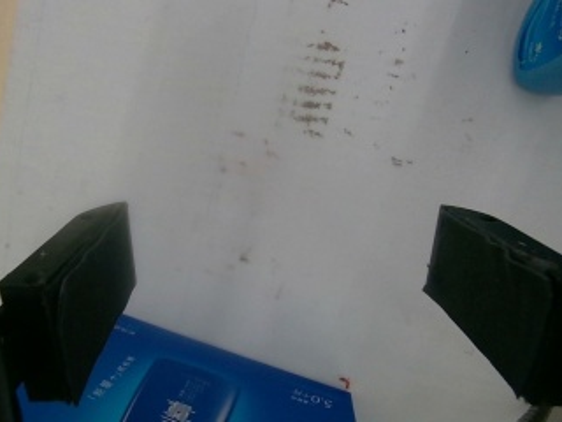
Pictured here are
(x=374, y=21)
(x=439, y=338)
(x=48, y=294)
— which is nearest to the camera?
(x=48, y=294)

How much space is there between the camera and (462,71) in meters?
0.30

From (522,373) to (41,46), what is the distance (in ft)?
1.25

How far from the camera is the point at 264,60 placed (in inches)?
11.89

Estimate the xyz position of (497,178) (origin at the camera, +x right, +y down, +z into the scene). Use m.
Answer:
(0.164, -0.025, 0.306)

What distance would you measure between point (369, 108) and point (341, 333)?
0.18 metres

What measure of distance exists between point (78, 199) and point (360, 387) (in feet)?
0.97

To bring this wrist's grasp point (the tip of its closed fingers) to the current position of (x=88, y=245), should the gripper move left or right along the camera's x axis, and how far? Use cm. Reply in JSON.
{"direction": "left", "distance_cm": 3.9}

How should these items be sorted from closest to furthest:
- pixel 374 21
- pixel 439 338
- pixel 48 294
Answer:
pixel 48 294, pixel 374 21, pixel 439 338

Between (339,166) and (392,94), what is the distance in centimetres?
6.7

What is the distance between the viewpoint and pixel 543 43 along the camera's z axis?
0.851 ft

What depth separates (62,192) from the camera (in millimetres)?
322

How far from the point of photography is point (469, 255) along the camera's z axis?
8.7cm

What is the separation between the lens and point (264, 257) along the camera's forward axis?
0.32 meters

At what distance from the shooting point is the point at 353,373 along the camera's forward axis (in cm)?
32.9

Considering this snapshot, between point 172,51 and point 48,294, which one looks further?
point 172,51

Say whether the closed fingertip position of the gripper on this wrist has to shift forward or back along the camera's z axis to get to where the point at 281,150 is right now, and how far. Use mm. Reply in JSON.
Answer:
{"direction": "forward", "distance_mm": 196}

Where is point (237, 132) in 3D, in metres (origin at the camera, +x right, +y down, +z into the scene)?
(-0.036, -0.064, 0.309)

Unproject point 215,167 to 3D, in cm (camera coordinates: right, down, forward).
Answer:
(-5.5, -3.6, 31.3)

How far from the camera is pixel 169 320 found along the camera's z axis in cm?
33.1

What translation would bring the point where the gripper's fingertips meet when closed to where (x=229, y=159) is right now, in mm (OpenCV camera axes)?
(-42, -50, 198)

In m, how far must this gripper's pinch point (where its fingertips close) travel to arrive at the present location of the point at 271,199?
0.20

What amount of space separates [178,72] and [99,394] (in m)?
0.24

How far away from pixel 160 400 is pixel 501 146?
0.30 m

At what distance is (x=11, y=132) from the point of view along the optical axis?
1.041 ft

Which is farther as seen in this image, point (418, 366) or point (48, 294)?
point (418, 366)

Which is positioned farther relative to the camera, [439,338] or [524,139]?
[439,338]
